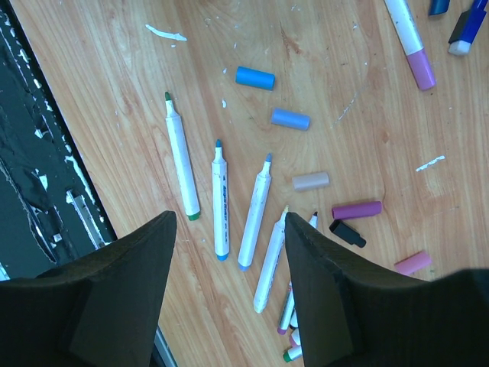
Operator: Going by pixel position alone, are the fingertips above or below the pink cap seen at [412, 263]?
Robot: Above.
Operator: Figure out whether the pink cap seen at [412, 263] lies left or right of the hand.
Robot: Right.
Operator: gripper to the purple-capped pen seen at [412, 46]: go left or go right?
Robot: Right.
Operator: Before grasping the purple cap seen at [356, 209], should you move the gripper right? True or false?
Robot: True.
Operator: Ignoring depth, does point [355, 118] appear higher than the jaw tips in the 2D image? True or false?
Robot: True.
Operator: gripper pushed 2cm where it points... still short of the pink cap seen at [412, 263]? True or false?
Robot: True.
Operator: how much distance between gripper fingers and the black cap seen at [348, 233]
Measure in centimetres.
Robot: 15.6cm.
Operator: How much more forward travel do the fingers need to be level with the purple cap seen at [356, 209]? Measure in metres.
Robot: 0.069m.
